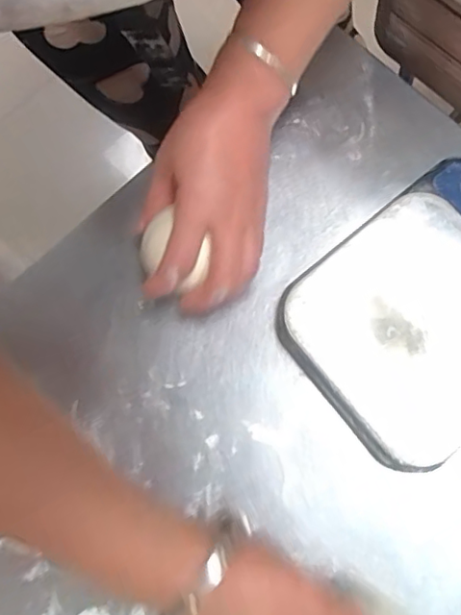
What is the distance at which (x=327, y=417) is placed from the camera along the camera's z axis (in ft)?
1.392

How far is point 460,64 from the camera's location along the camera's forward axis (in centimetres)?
42.5

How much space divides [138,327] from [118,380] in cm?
3.8

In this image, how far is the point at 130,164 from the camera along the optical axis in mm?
1260

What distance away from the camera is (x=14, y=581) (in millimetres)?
433

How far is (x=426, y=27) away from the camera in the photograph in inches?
16.69

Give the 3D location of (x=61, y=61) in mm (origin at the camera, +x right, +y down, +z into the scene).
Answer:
(-176, -261, 620)

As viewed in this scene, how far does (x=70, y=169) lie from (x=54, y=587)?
3.059ft

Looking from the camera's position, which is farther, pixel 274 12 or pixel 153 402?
pixel 153 402

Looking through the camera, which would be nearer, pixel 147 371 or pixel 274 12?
pixel 274 12

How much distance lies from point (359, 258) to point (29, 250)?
0.889 meters

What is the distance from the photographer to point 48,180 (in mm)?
1195

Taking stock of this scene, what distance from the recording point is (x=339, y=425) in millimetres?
421

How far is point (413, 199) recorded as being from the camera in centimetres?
40.9

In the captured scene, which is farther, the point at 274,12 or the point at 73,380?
the point at 73,380

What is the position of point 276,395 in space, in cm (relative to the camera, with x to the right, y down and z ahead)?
(3.5, 6.0, 43.5)

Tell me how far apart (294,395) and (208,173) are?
172mm

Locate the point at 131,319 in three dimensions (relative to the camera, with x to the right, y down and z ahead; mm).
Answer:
(-69, 5, 453)

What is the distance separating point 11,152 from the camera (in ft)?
3.825

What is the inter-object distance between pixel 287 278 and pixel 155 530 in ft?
0.661

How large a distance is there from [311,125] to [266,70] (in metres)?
0.115
